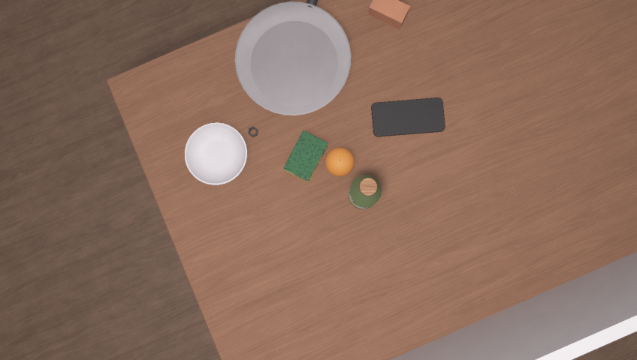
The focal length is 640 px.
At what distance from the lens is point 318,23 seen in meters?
1.356

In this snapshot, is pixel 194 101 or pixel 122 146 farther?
pixel 122 146

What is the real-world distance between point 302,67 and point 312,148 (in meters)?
0.183

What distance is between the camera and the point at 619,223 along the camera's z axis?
131.6cm

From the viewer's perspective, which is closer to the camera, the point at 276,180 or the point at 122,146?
the point at 276,180

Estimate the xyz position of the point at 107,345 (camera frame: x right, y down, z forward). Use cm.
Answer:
(-69.1, 54.1, 208.9)

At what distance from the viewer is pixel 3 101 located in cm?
217.0

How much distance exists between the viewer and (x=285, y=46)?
136.2 cm

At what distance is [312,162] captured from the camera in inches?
51.57

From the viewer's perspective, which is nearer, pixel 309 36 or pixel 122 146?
pixel 309 36

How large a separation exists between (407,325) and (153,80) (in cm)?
74.2

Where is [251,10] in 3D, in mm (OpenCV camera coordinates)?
(-229, -576, 2175)

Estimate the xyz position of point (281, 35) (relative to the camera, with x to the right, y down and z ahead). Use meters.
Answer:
(-0.079, -0.308, 1.365)

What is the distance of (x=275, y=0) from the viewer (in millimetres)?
2176

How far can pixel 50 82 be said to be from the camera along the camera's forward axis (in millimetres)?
2171

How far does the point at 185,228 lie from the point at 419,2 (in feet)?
2.262

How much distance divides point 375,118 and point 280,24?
28.9 centimetres

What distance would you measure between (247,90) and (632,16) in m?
0.826

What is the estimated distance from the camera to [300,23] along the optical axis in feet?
4.481

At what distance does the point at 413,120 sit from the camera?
1.337 metres

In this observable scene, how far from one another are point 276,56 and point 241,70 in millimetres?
84
